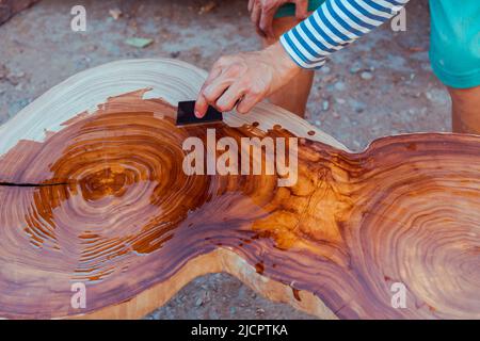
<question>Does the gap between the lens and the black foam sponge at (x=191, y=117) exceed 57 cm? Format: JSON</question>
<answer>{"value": true}</answer>
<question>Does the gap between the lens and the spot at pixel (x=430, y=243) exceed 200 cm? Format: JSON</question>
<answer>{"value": false}</answer>
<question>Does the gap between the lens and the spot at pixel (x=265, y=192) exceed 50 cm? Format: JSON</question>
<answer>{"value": true}</answer>
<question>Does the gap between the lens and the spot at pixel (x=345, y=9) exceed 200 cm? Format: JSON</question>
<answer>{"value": false}</answer>
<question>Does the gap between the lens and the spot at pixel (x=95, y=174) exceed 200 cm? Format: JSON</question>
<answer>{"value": false}</answer>
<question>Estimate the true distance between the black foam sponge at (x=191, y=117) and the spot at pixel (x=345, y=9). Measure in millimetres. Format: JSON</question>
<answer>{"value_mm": 268}</answer>
